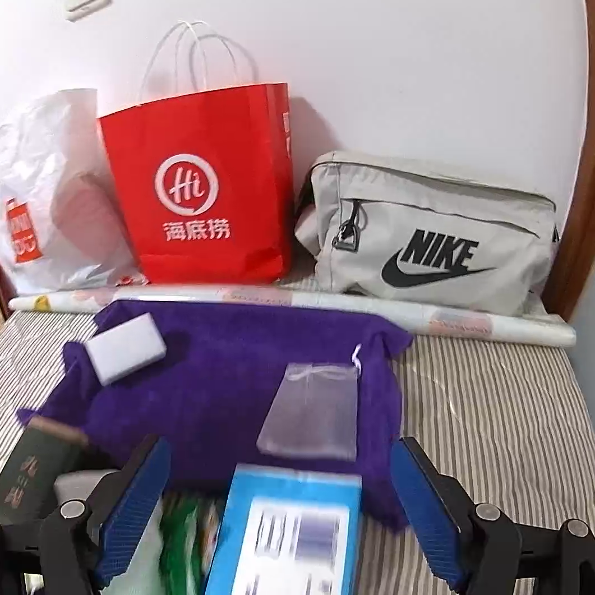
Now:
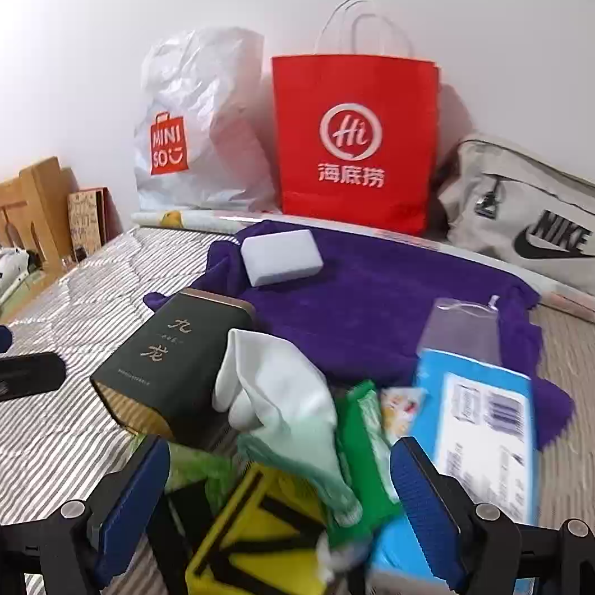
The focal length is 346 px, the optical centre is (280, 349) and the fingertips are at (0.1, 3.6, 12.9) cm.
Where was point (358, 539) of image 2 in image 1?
out of view
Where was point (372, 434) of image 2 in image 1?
[188, 560]
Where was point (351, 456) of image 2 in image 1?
[176, 576]
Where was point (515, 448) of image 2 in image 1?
[325, 576]
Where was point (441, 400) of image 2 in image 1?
[242, 532]
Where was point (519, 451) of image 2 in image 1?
[329, 578]
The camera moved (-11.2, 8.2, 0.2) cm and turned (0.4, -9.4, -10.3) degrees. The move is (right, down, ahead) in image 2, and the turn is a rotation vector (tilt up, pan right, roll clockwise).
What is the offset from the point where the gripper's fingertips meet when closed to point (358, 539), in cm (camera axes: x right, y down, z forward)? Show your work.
Same point in image 1: out of view, so can't triangulate
Estimated depth ≈ 15.2 cm
Right of the camera ≈ 3.9 cm
Down from the camera ≈ 9.6 cm
From the fingertips = (right, down, depth) - fingertips = (3.9, 9.6, 15.2) - (0.1, 3.6, 12.9) = (3.8, 6.0, 2.3) cm
Between the fingers? no
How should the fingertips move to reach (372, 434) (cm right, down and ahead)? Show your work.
Same point in image 1: (188, 560)
Lens distortion: too large to triangulate
Estimated depth ≈ 20.5 cm
Right of the camera ≈ 5.7 cm
Down from the camera ≈ 5.3 cm
From the fingertips = (right, down, depth) - fingertips = (5.7, 5.3, 20.5) - (0.1, 3.6, 12.9) = (5.6, 1.7, 7.6) cm
Between the fingers? no
